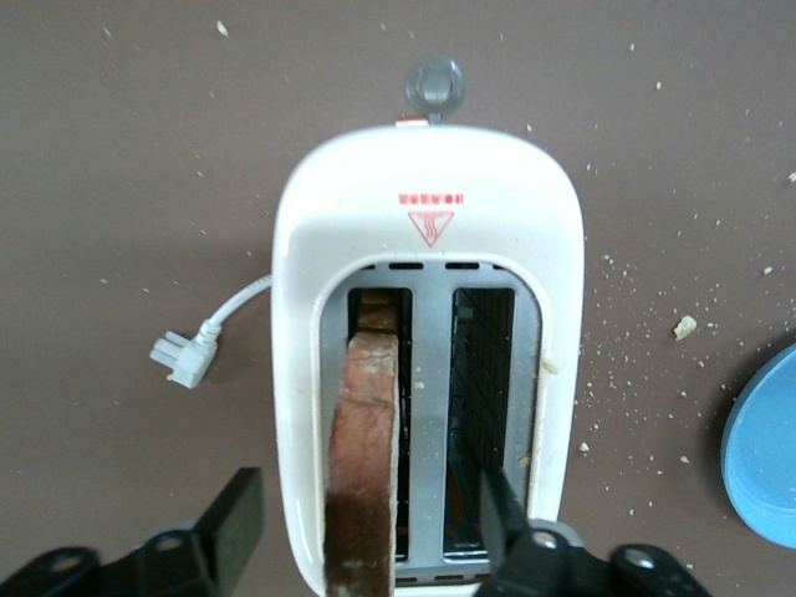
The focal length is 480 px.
Input: What distance along the pointing axis separates the jaws from the blue plate at [759, 442]?
Output: 8.7 inches.
Input: How far to the left or right of where the gripper is pointing is the blue plate at [759, 442]?
Output: 11.8 inches to the right.
